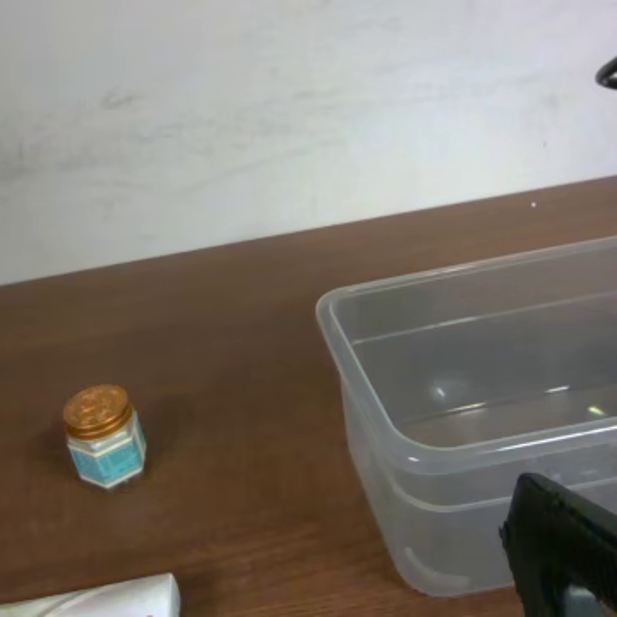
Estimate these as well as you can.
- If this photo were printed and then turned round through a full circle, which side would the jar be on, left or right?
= left
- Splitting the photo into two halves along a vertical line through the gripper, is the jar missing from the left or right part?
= right
